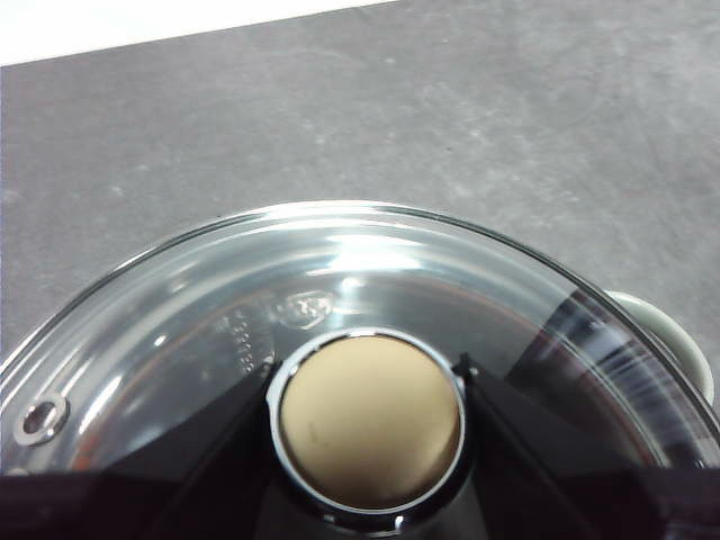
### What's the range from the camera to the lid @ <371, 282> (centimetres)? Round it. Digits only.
20

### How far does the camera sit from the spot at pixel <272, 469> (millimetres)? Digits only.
106

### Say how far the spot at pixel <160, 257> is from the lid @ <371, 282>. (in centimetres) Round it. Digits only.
8

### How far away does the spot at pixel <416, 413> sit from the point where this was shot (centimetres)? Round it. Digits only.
11

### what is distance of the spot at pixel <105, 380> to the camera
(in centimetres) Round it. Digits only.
17

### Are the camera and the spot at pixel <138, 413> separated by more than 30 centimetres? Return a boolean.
false

